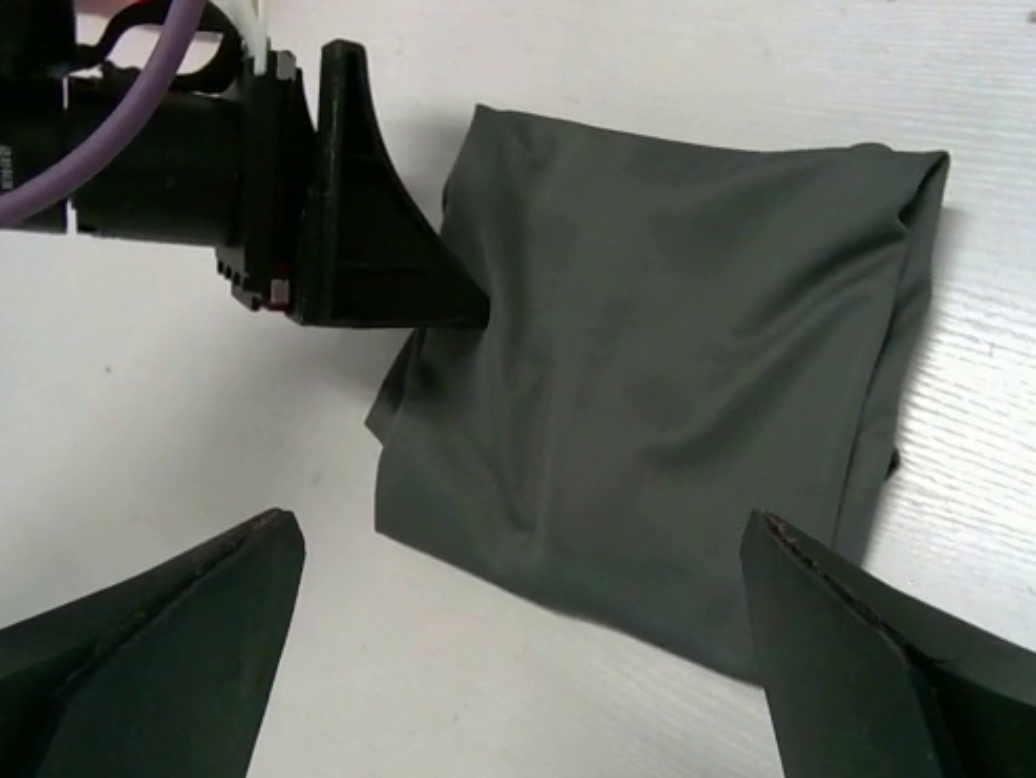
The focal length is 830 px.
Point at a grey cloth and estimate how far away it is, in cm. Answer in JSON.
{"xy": [688, 364], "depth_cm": 34.3}
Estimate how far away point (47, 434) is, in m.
0.55
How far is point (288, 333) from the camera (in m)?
0.46
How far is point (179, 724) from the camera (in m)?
0.10
